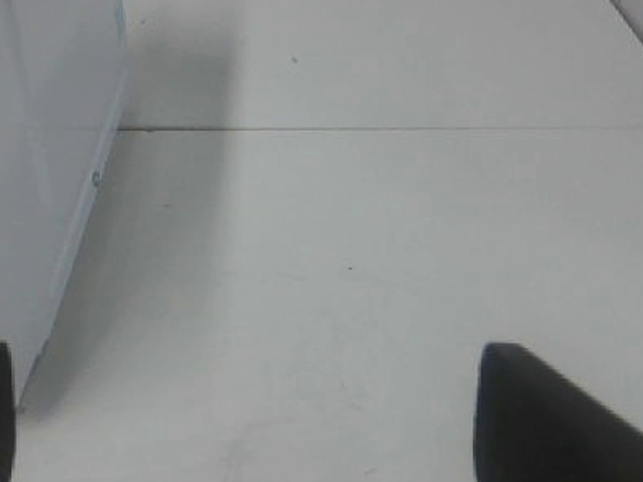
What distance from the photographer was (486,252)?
18.56 inches

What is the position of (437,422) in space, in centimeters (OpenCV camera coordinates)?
(5.1, 8.0, 37.7)

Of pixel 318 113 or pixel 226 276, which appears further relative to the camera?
pixel 318 113

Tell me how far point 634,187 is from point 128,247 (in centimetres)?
31.2

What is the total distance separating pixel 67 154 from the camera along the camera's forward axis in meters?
0.410

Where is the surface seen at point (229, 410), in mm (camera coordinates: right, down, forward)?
(-42, 77, 375)

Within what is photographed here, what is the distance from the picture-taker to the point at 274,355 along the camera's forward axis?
402 mm

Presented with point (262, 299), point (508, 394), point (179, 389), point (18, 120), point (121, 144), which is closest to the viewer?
point (508, 394)

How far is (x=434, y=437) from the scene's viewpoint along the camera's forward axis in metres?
0.370

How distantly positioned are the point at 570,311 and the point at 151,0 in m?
0.471

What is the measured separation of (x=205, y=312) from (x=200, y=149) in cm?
15.3

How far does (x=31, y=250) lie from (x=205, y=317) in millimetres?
101

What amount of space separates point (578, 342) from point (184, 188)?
0.790 ft

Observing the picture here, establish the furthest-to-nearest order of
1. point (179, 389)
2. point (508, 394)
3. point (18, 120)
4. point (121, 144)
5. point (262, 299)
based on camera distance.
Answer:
1. point (121, 144)
2. point (262, 299)
3. point (179, 389)
4. point (18, 120)
5. point (508, 394)

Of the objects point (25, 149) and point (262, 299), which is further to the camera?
point (262, 299)

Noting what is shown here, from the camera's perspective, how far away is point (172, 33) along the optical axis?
668mm

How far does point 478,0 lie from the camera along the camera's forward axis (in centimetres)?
73.3

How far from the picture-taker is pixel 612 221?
49.8 centimetres

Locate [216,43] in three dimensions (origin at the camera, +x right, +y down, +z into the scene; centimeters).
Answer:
(-8.6, -16.3, 65.7)

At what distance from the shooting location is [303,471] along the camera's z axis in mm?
352

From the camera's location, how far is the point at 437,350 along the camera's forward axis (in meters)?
0.410

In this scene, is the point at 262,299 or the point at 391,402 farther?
the point at 262,299
